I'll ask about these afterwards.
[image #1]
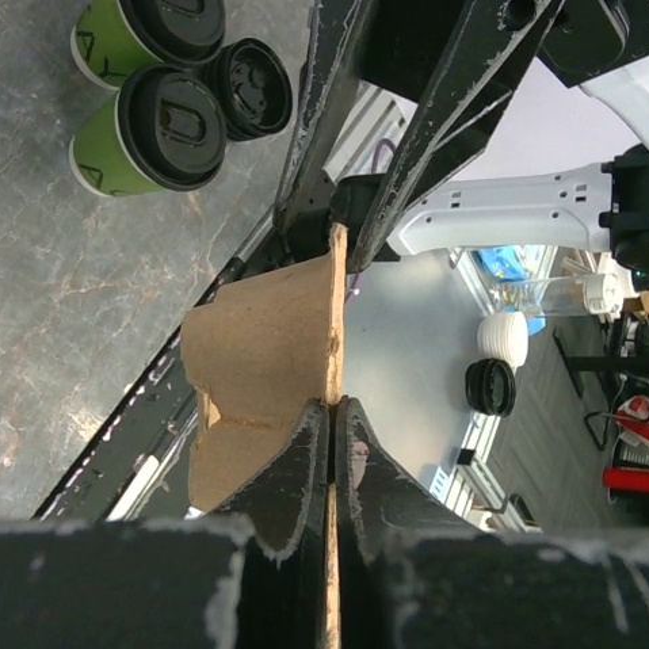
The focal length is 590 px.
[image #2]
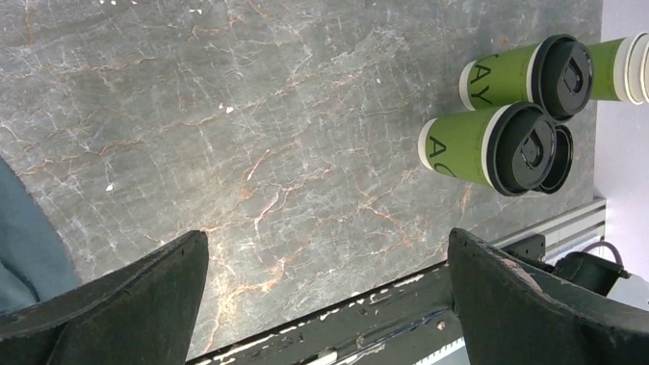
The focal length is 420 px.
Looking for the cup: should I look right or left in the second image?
right
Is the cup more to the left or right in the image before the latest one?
left
